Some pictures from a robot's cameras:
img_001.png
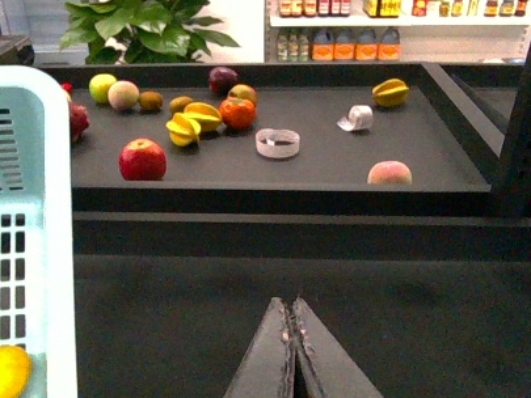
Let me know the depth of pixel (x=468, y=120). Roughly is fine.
Its depth is about 113 cm.
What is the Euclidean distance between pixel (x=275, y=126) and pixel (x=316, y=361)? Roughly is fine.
Just about 119 cm.
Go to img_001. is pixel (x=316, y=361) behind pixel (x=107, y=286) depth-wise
no
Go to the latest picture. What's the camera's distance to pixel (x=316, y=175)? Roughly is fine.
Maybe 105 cm.
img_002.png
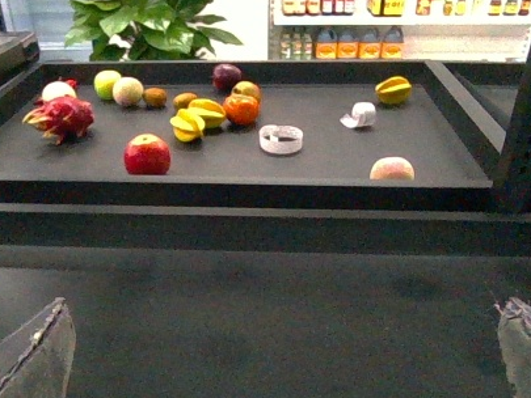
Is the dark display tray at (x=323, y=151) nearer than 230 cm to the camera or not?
yes
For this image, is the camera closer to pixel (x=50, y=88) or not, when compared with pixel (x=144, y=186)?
no
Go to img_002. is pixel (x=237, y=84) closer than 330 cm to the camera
yes
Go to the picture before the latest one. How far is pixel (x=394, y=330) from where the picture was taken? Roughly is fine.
That's 70 cm.
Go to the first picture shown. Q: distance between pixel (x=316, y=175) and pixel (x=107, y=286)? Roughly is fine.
I'd say 48 cm.
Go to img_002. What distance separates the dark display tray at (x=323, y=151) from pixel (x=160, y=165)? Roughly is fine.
I get 35 cm.
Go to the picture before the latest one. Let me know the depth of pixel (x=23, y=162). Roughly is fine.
It's about 46 cm away.
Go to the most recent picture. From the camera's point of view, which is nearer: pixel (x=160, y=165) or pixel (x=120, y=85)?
Closer: pixel (x=160, y=165)
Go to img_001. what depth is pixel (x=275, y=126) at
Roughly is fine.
Estimated at 126 cm.
